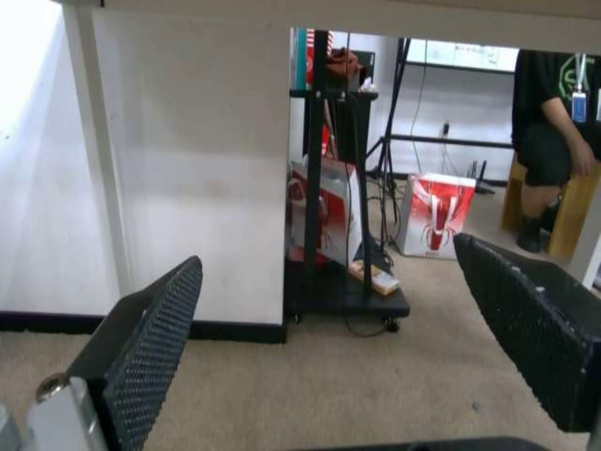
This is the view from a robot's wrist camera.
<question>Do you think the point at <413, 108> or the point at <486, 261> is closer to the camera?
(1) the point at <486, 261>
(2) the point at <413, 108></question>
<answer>(1)</answer>
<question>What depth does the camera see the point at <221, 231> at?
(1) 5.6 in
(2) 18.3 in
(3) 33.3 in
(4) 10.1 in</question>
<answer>(3)</answer>
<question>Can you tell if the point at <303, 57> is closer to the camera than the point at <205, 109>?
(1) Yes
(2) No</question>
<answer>(2)</answer>
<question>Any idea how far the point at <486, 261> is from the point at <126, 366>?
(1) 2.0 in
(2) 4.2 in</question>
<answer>(2)</answer>
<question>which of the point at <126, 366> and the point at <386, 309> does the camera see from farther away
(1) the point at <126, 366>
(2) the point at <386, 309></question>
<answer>(2)</answer>
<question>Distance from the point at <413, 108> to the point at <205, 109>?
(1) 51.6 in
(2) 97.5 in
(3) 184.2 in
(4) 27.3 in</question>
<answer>(2)</answer>
